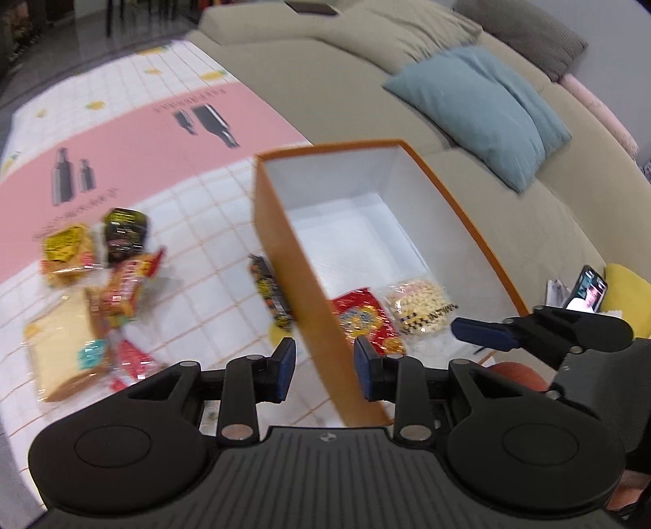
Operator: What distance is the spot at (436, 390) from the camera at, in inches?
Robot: 3.6 inches
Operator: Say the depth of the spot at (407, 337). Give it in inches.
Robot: 13.7 inches
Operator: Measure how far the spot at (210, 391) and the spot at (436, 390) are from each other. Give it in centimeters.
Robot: 7.5 centimeters
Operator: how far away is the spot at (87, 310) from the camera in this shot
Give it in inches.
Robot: 9.9 inches
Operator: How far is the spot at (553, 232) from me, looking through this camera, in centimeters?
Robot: 52.8 centimeters
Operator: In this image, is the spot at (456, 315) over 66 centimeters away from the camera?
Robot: nope
